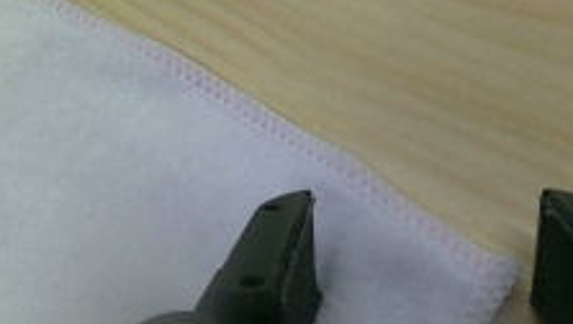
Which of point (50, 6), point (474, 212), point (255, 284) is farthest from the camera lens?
point (50, 6)

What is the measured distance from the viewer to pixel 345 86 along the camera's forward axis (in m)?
0.139

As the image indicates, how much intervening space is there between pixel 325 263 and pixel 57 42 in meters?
0.107

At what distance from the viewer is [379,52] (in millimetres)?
142

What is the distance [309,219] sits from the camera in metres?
0.095

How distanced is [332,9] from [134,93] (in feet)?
0.184

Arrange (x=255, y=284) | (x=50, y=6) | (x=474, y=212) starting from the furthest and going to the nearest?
(x=50, y=6), (x=474, y=212), (x=255, y=284)

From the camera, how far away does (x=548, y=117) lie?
124 millimetres

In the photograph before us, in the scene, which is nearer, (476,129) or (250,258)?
(250,258)

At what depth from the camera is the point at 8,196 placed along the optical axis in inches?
5.80

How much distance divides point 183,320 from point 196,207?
0.200ft

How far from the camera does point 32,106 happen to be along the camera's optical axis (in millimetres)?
159

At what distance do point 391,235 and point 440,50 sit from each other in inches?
2.29

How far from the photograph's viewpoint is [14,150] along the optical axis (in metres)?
0.153

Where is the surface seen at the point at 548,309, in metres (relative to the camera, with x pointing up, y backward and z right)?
(-0.025, -0.088, 0.044)

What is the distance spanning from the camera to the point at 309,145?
13.5cm

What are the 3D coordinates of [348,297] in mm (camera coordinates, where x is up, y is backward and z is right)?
(-24, -97, 11)

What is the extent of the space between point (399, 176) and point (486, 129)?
0.078ft

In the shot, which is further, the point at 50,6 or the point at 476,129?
the point at 50,6

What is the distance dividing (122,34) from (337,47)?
0.198 ft

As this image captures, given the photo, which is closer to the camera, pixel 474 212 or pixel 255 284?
pixel 255 284

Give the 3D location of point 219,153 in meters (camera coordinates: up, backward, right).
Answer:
(0.002, -0.141, -0.016)

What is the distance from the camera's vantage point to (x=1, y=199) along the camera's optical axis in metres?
0.147
